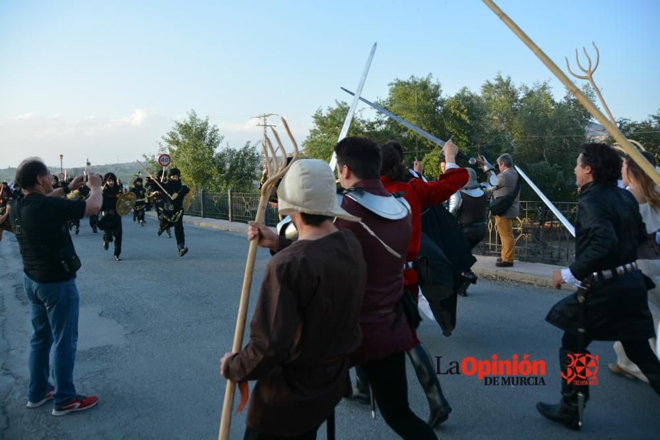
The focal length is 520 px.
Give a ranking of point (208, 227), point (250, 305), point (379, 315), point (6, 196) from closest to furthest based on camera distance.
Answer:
point (379, 315) → point (250, 305) → point (6, 196) → point (208, 227)

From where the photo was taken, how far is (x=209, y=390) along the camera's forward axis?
4.06 metres

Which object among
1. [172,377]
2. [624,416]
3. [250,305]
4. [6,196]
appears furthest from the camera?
[6,196]

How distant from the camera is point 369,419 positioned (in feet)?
11.6

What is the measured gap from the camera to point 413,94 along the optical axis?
29.5 metres

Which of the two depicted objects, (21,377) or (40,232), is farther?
(21,377)

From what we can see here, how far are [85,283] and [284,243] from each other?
7044mm

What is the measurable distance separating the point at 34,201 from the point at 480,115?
96.7ft

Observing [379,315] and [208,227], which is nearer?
[379,315]

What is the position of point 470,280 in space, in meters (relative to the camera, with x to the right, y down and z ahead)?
(1.49, 0.64, 5.50)

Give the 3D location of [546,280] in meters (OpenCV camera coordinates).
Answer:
(3.05, 0.86, 7.32)

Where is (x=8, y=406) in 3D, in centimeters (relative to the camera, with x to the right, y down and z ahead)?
(-240, 139, 389)

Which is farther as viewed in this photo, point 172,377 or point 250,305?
point 250,305

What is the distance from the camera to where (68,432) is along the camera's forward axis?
3.46 meters

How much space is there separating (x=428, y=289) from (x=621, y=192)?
145 cm

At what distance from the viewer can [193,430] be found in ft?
11.3

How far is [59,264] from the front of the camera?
12.0 ft

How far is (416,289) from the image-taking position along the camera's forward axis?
142 inches

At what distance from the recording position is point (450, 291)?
3.97 metres

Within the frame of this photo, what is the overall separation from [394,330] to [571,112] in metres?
30.6

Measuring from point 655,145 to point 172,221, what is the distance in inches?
762

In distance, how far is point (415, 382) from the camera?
4.16m

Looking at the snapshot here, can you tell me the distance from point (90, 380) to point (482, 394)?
3.18m
